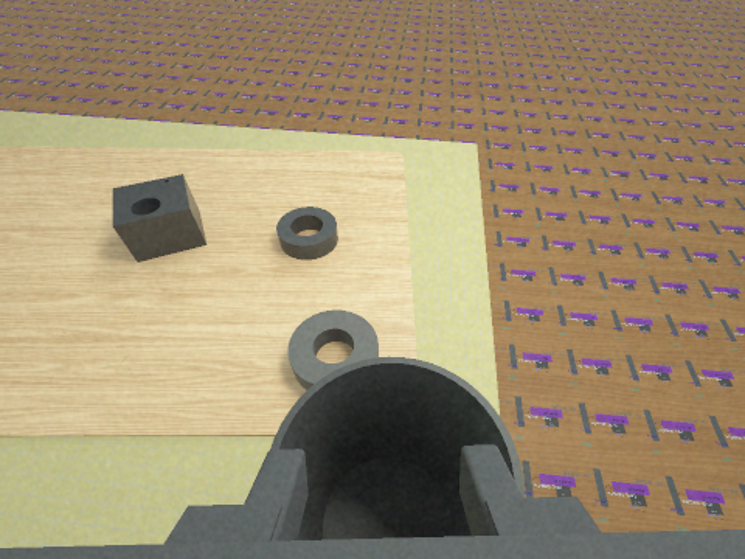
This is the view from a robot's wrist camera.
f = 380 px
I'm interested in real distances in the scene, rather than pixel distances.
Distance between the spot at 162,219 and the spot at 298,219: 12.3cm
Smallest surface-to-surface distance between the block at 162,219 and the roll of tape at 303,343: 15.8cm
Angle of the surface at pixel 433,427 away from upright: 2 degrees
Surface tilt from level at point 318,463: 88 degrees
